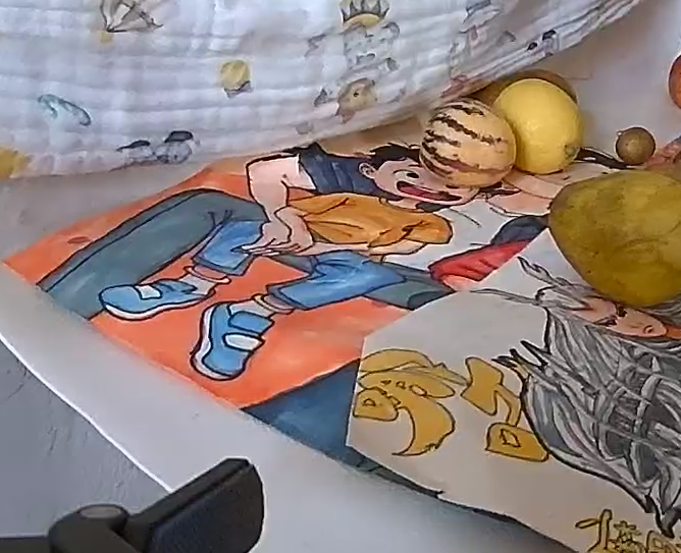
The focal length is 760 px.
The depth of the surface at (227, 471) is 0.130 m.
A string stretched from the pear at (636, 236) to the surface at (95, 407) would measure 0.202 m.
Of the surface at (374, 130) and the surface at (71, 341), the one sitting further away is the surface at (374, 130).
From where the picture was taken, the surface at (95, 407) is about 0.227 m away.
